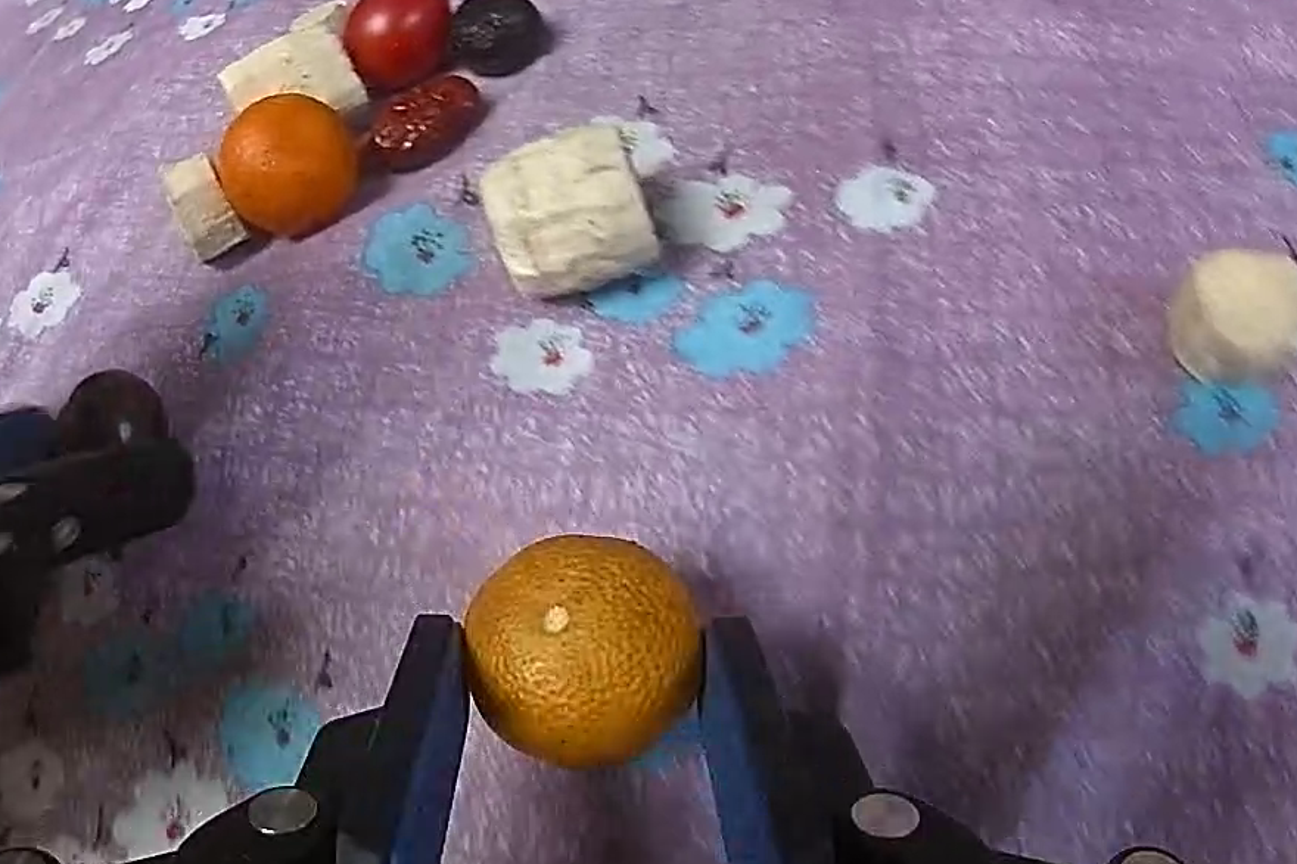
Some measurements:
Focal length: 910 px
**which one is more distant the orange near (582, 637) or the red fruit near (395, 33)
Answer in a sentence.**
It's the red fruit.

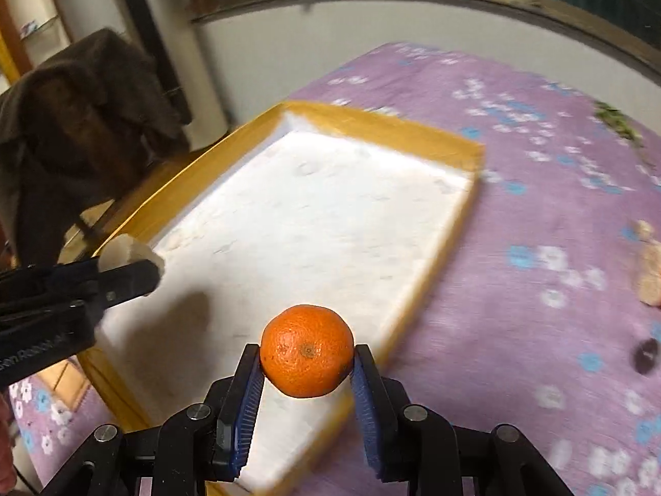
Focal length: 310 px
**which one is more distant the purple flowered cloth near (529, 328) or the orange near (307, 345)
Answer in a sentence.**
It's the purple flowered cloth.

